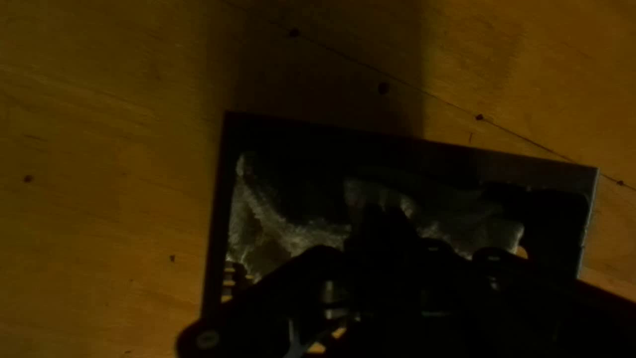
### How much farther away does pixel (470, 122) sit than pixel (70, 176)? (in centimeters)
5.2 cm

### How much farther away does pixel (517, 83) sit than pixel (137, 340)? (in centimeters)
3.8 cm

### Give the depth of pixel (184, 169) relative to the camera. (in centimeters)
22.8 cm

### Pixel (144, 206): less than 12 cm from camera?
no

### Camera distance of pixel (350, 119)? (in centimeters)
24.7 cm

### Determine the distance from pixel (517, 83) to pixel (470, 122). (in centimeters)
4.7 cm

